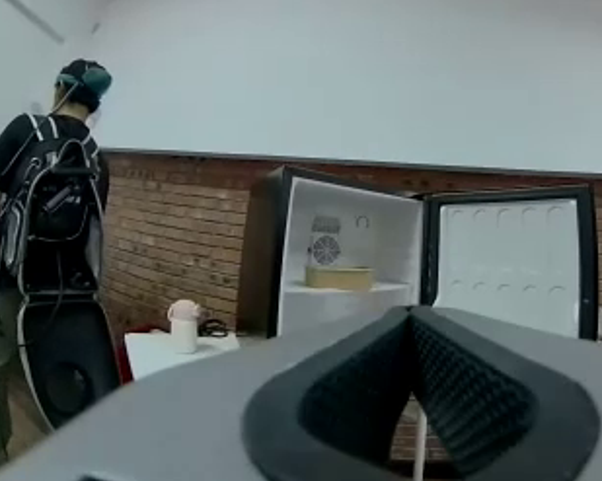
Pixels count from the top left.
[INFO] point (197, 226) camera depth: 1580 mm
[INFO] the container at (339, 279) or point (546, 45) farther away: point (546, 45)
